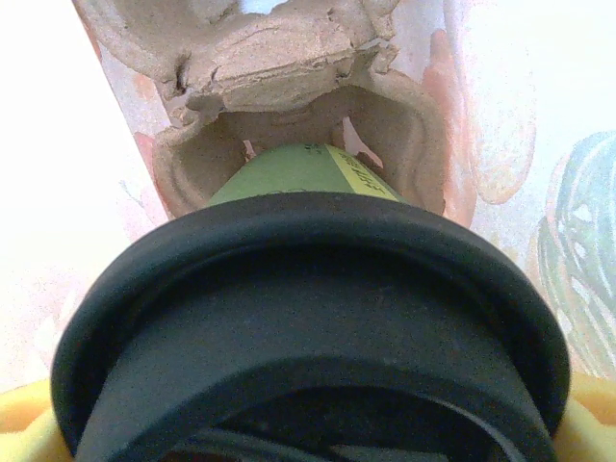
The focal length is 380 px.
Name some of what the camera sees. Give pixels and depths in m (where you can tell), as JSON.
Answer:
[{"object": "takeout coffee", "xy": [295, 170]}, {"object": "black lid", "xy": [308, 318], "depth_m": 0.054}, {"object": "brown pulp carrier", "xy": [269, 58], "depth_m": 0.122}]

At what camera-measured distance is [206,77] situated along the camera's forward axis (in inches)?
4.78

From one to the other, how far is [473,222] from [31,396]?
20.6 cm

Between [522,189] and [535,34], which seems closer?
[535,34]

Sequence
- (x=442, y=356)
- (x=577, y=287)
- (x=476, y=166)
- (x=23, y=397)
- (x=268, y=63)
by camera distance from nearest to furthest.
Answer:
(x=442, y=356) → (x=23, y=397) → (x=268, y=63) → (x=476, y=166) → (x=577, y=287)

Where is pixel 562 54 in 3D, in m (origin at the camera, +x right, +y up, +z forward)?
(0.115, 0.079, 0.167)

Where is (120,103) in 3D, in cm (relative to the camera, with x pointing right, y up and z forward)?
(-8.2, 5.8, 16.8)

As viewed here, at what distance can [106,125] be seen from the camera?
173 mm

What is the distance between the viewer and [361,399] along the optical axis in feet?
0.21

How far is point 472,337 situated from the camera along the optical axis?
60 mm

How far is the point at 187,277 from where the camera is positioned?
0.06 meters

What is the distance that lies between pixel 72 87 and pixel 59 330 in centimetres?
15.9

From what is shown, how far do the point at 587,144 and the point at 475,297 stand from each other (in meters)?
0.18

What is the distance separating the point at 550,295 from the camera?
0.24m

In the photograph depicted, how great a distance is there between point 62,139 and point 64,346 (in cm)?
14.7

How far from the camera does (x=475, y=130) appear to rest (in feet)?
0.60

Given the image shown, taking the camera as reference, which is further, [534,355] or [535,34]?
[535,34]

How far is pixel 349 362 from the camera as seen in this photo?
0.162 feet
